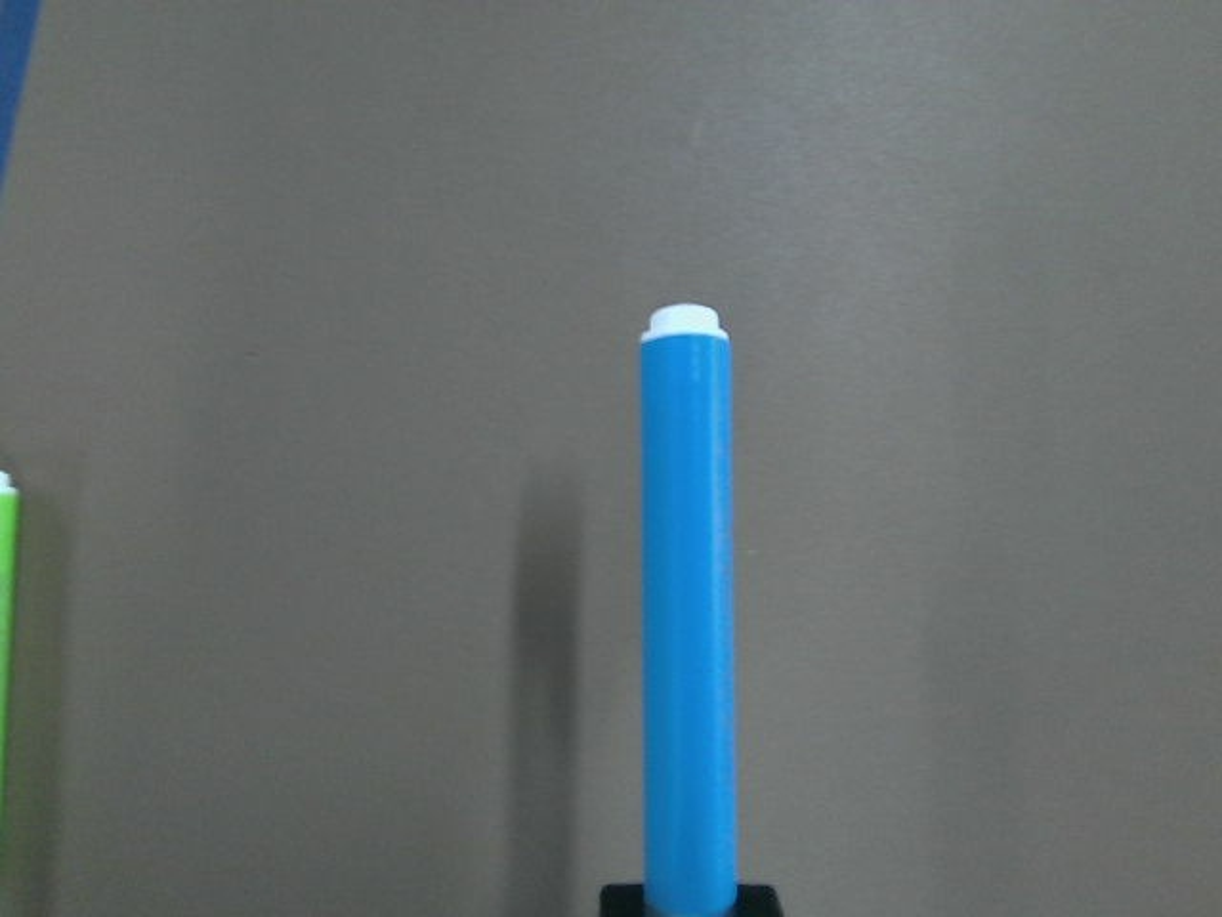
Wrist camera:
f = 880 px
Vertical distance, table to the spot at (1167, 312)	0mm
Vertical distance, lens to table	223mm
